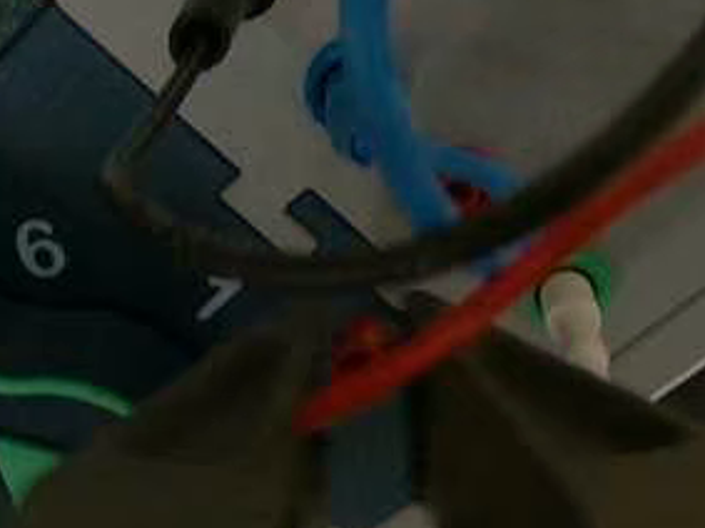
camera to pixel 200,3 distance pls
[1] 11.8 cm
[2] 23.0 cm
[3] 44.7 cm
1
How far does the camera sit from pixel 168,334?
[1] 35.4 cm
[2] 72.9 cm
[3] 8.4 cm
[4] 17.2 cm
4
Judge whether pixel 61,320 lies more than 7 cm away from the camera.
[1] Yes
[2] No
1
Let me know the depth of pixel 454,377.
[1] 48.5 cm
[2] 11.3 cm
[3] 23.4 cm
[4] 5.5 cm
2
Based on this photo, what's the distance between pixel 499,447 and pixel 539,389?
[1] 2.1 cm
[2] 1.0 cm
2
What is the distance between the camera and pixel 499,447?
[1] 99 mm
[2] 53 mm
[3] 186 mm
1
